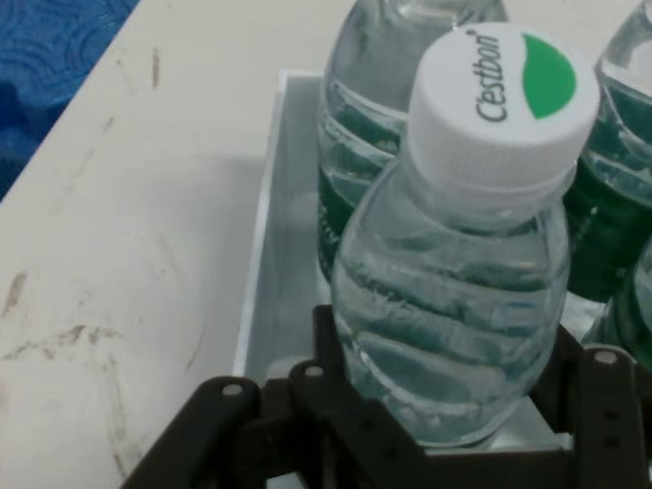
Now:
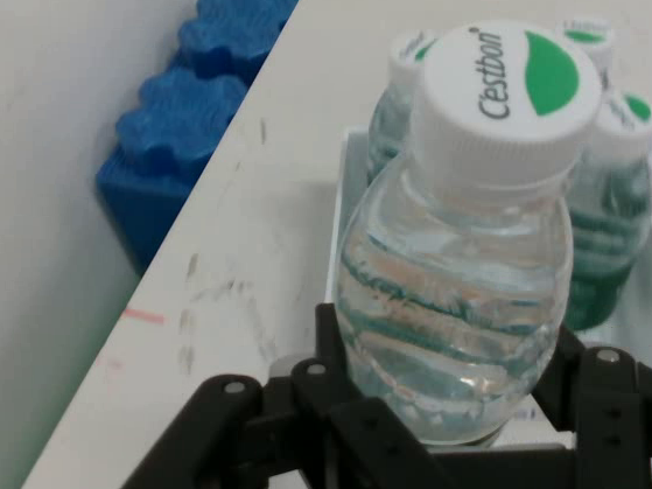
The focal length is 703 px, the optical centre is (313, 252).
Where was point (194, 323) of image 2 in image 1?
[4, 403]
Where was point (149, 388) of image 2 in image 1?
out of view
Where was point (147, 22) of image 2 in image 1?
out of view
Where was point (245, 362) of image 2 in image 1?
[87, 483]
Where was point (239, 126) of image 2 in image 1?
[118, 58]
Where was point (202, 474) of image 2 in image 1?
on the gripper
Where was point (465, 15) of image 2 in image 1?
out of view
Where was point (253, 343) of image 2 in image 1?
[105, 446]
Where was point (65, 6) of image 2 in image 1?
out of view
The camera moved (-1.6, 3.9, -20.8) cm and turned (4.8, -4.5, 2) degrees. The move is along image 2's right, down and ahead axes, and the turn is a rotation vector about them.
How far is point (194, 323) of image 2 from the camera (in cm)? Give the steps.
Match in image 1: (4, 403)
Lens distortion: small
Without the rotation = (4, 403) rotated by (-4.8, 4.5, -2) degrees = (68, 470)
Shift in y = 470 − 323 = 147 px
Pixels from centre = 470 − 252 = 218 px
Depth = (focal length × move down − pixels from centre × move ahead) / shift = (703 × 3.9 − 218 × (-20.8)) / 147 = (2741.7 − (-4534.4)) / 147 = 7276.1 / 147 = 49.5 cm
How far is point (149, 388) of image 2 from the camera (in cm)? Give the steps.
Match in image 1: out of view, so can't triangulate
Depth ≈ 47.4 cm
